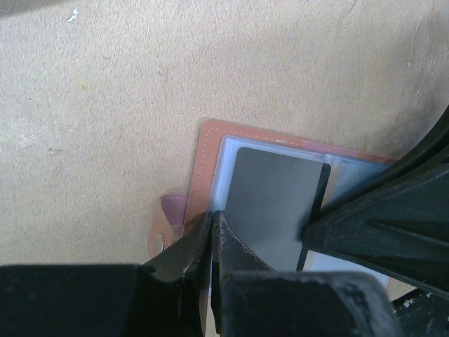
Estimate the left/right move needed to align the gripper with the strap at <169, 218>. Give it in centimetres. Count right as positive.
-2.4
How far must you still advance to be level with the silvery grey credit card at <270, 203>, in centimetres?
1.1
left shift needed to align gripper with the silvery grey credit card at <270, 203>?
No.
